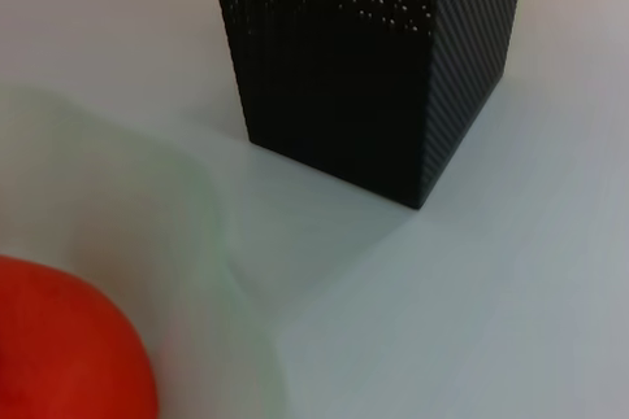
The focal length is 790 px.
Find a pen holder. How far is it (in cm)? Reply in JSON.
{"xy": [368, 52], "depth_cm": 22.4}
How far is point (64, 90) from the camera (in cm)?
33.1
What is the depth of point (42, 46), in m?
0.346
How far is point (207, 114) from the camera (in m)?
0.313
